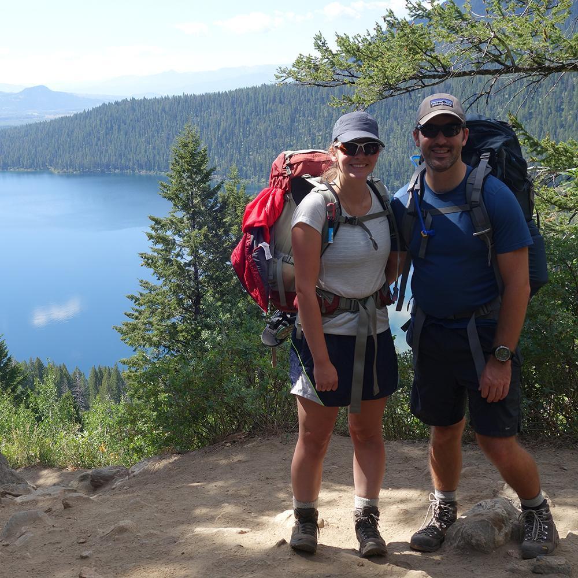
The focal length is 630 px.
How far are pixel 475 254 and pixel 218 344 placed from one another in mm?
3554

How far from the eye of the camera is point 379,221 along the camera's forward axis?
101 inches

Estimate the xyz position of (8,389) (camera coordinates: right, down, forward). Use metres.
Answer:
(-12.97, 4.66, 29.34)

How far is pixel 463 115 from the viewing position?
8.01ft

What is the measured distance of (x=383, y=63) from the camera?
7914 millimetres

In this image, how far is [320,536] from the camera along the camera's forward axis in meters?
3.16

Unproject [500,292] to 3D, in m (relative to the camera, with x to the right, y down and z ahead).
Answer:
(0.81, 0.01, 2.43)

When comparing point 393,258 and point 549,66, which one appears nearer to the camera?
point 393,258

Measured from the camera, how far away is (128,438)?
6.30m

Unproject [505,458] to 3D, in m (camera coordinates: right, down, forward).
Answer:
(0.87, 0.68, 2.55)

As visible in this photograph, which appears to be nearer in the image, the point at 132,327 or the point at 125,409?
the point at 125,409

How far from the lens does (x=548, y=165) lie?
807 centimetres

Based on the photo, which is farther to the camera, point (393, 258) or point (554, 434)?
point (554, 434)

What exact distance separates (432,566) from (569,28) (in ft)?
24.0

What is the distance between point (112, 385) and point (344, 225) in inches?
2484

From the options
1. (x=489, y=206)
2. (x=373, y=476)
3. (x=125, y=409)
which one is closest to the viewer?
(x=489, y=206)

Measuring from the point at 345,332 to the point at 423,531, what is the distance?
3.41 feet

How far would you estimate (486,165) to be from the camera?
2430 mm

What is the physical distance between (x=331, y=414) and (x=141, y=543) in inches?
47.5

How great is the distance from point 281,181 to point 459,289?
0.85 meters

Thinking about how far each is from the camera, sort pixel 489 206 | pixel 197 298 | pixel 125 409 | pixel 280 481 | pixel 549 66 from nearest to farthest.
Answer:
1. pixel 489 206
2. pixel 280 481
3. pixel 125 409
4. pixel 549 66
5. pixel 197 298

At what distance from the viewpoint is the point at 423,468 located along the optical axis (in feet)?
14.3

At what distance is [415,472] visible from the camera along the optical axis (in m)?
4.28
